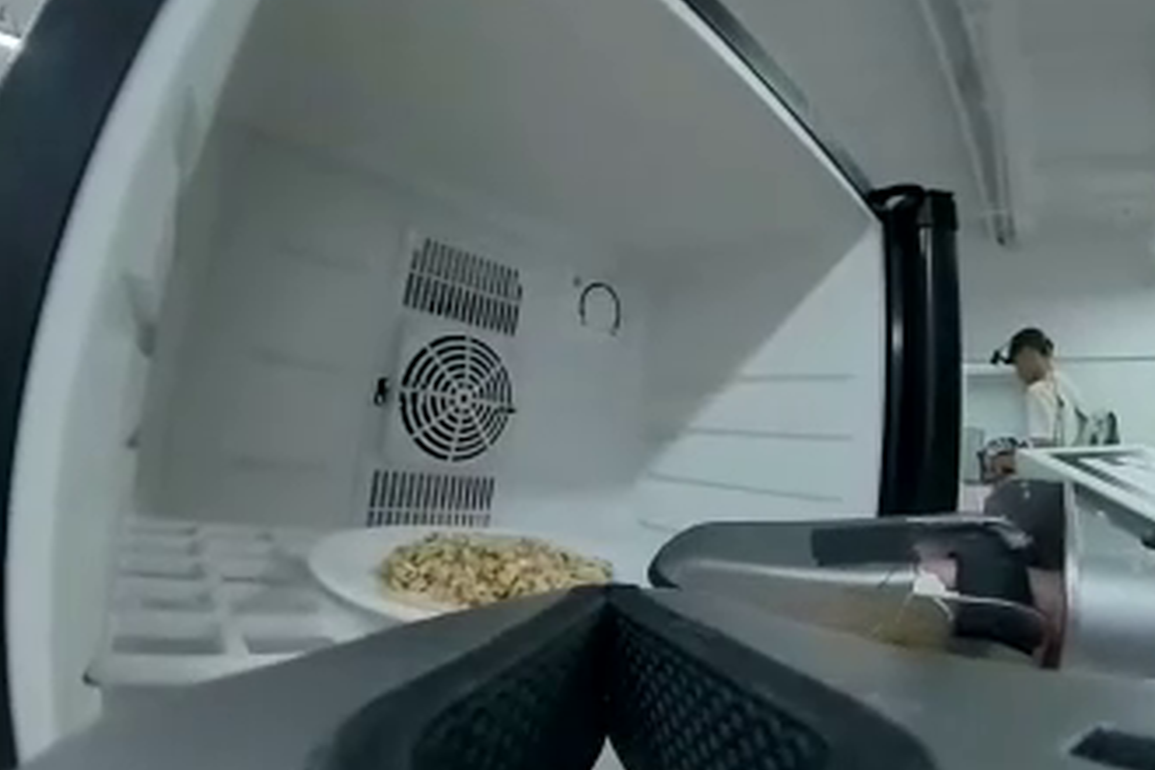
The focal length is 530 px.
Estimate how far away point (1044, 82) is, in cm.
245.2
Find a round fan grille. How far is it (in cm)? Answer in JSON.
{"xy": [456, 397], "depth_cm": 32.1}
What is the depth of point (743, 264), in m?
0.38
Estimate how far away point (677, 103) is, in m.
0.23
